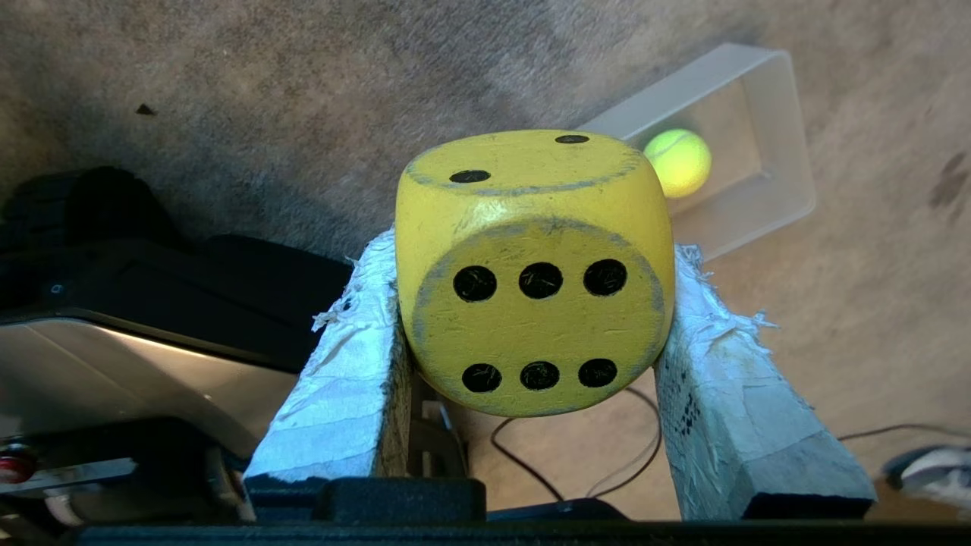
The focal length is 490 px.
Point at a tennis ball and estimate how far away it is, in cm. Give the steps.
Location: (677, 162)
Edges: (666, 131), (697, 191)
Size in the image = sqrt((697 - 666)^2 + (191 - 131)^2) = 68 px
Real size: about 6.7 cm
Distance = focal length * real size / size in the image = 490 * 6.7 / 68 = 48.3 cm
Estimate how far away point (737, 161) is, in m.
0.52
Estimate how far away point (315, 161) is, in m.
0.48
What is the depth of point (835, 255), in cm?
61.7
